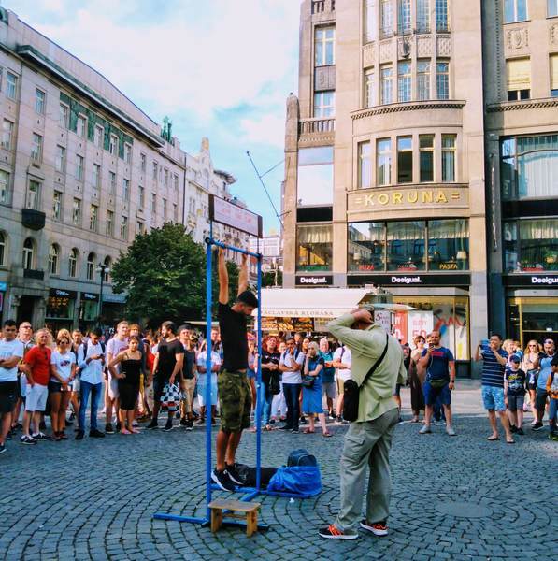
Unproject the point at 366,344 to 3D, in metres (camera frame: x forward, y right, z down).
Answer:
(5.11, 0.82, 0.60)

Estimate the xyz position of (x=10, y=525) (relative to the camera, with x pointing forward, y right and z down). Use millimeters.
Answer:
(5098, -2509, 2294)

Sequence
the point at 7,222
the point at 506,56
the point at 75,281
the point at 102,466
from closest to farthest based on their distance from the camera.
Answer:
the point at 102,466 → the point at 506,56 → the point at 7,222 → the point at 75,281

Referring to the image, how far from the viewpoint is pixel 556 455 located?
8.72 m

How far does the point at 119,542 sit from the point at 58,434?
18.2 ft

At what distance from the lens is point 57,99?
40719mm

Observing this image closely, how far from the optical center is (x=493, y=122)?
85.7 feet

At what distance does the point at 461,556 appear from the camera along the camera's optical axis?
4516 millimetres

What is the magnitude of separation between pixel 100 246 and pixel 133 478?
42247 mm

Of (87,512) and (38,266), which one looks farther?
(38,266)

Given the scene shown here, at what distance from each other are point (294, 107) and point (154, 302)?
18.5 metres

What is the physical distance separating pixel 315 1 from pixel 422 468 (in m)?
29.3

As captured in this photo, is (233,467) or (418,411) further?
(418,411)

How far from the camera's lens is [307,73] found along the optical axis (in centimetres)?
3022

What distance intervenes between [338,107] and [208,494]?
2582 centimetres

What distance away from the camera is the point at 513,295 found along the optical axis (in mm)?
25109

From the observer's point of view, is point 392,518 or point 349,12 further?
point 349,12

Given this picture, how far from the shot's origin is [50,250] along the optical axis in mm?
40344

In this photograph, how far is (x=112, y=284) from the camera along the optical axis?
47969 mm

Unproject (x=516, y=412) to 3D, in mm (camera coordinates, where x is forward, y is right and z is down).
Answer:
(10977, 4780, 2663)

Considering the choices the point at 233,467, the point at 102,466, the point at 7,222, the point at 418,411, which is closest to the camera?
the point at 233,467

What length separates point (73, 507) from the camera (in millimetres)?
5652

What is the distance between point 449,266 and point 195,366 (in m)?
16.9
